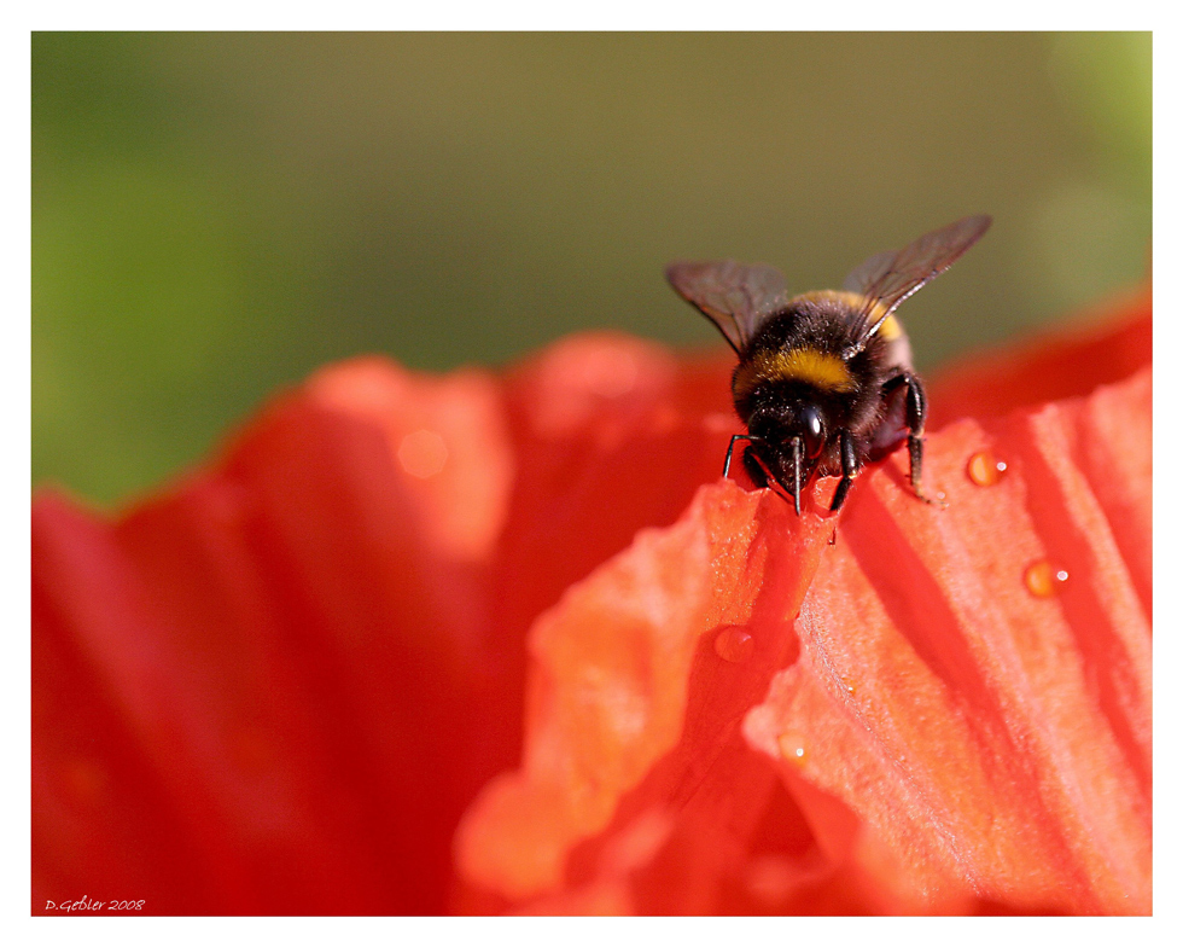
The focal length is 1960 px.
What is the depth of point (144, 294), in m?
0.186
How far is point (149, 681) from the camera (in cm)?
13.6
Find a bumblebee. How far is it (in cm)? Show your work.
Position in the image: (825, 362)
Opposite edges: (752, 478), (965, 218)
Span in the image = √((965 − 752)² + (478 − 218)²) = 336 px
True span ≈ 2.2 cm
Distance = focal length × true span / span in the image = 1960 × 2.2 / 336 = 12.8 cm
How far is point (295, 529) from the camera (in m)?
0.143
